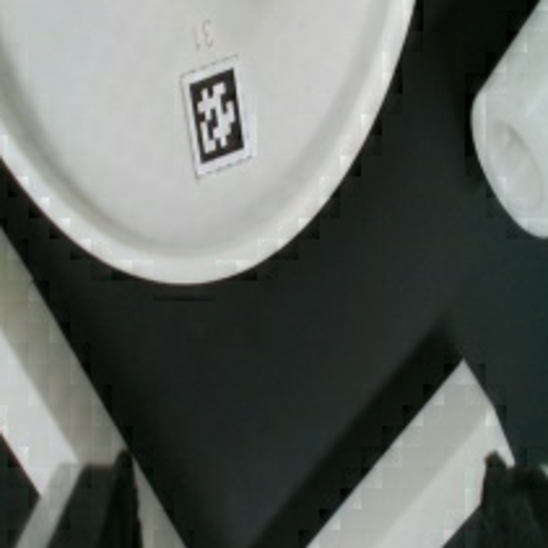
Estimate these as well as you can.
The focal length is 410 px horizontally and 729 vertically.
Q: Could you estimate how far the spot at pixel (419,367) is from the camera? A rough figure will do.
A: approx. 21 cm
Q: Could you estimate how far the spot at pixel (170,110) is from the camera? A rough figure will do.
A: approx. 18 cm
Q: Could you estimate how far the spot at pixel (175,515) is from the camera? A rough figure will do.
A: approx. 22 cm
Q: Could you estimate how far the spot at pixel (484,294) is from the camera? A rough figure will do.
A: approx. 20 cm
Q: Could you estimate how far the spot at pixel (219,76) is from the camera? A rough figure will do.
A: approx. 18 cm
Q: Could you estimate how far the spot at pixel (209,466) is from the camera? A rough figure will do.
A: approx. 22 cm
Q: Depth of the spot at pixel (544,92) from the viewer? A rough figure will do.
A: approx. 16 cm
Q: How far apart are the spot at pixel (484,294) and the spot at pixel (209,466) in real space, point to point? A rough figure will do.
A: approx. 15 cm
